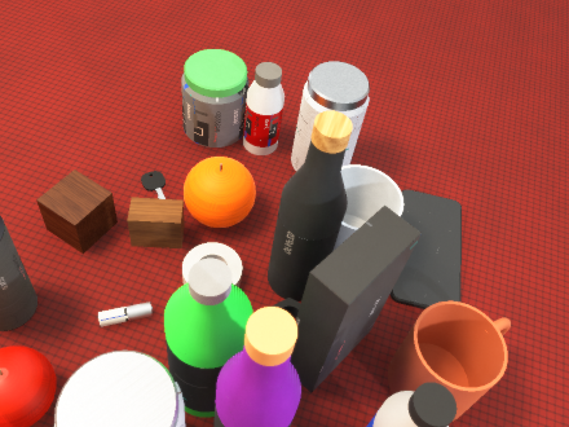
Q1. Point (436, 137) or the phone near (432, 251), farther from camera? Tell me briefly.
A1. From the camera's viewpoint, the farther of point (436, 137) and the phone near (432, 251) is point (436, 137).

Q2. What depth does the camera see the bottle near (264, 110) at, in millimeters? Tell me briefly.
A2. Along the camera's viewing axis, the bottle near (264, 110) is 669 mm out.

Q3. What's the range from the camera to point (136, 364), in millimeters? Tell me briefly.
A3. The distance from the camera to point (136, 364) is 414 mm.

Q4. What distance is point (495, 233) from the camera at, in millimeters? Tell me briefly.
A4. Point (495, 233) lies at roughly 699 mm from the camera.

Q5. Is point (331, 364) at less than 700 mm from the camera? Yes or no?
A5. yes

